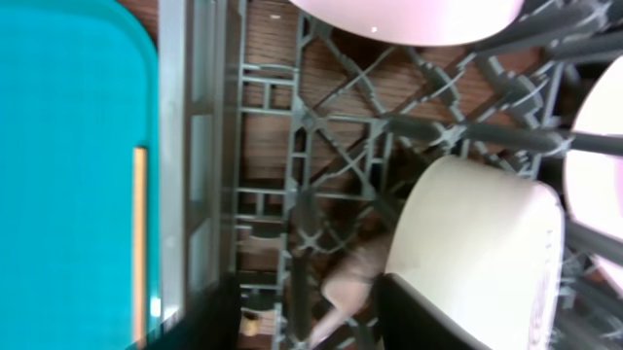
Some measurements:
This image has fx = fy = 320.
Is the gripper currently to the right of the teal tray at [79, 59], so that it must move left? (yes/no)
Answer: yes
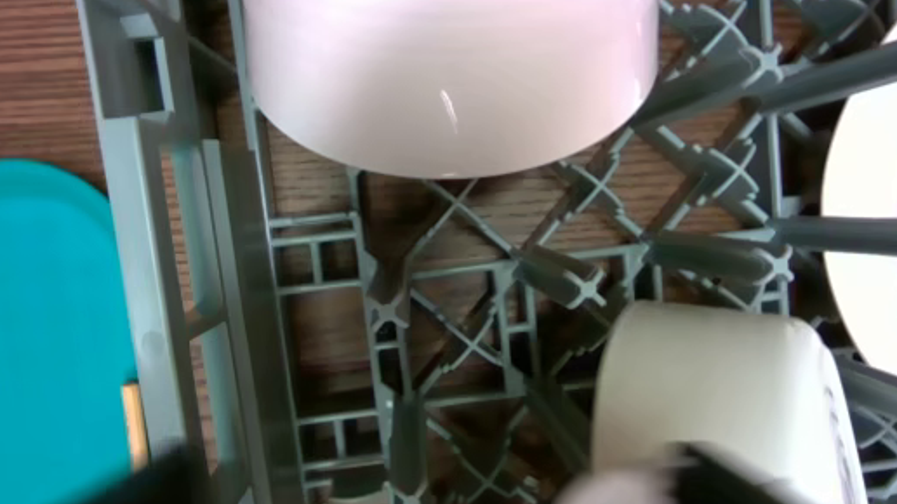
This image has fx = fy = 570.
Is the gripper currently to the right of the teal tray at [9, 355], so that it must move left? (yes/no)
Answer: yes
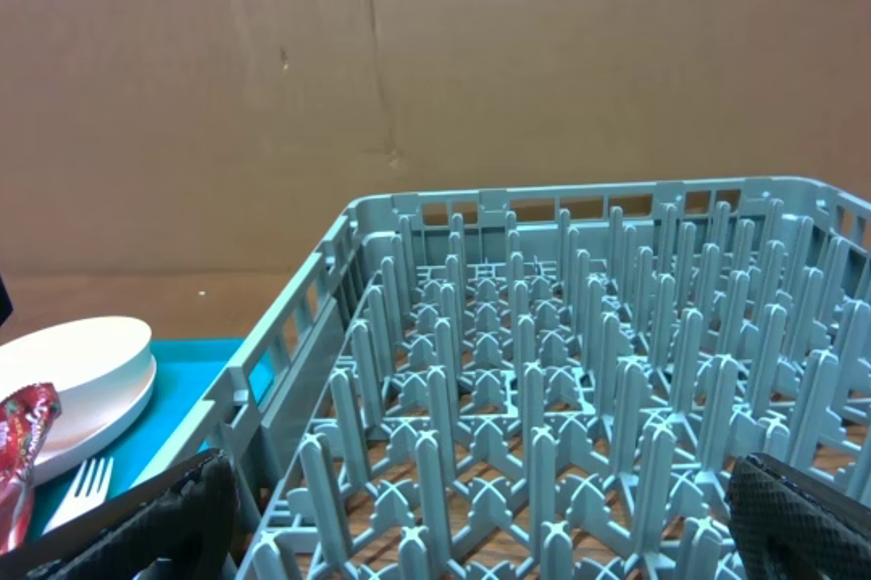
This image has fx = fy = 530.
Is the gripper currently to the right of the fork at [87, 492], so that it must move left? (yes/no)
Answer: yes
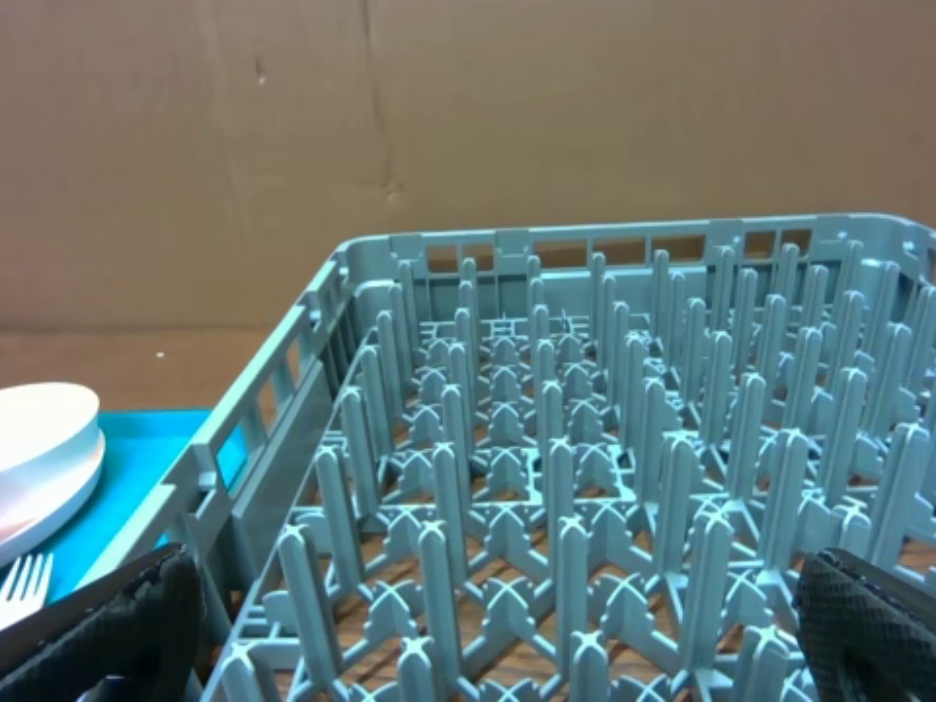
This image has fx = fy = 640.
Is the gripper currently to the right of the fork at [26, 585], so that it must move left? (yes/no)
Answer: yes
